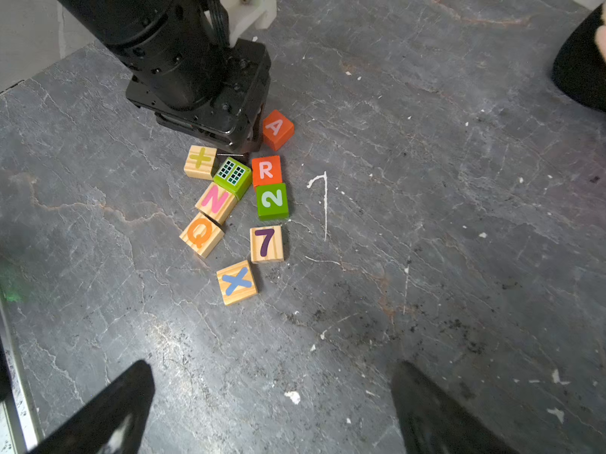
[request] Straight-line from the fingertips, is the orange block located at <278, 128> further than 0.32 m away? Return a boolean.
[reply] False
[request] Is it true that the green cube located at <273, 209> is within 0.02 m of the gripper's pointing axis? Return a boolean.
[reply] True
